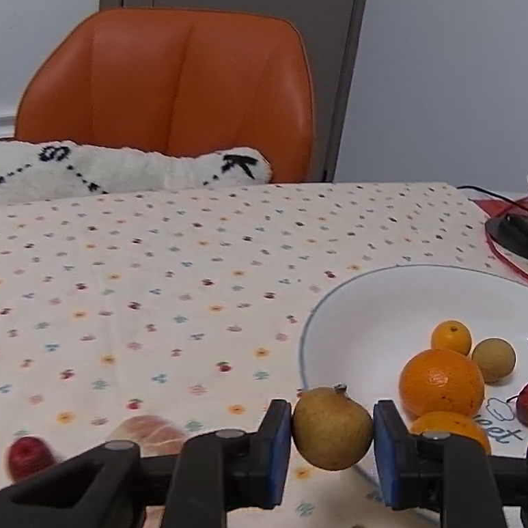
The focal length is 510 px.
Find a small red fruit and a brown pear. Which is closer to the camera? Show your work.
Small red fruit: pixel (30, 454), depth ~ 17.8 cm
Brown pear: pixel (332, 427), depth ~ 13.3 cm
Compare the depths: 13.3 < 17.8
Closer to the camera: brown pear
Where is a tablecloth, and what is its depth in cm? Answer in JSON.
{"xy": [33, 300], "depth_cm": 29.0}
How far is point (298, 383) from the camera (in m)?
0.275
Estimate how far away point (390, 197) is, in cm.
51.6
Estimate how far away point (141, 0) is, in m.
1.285
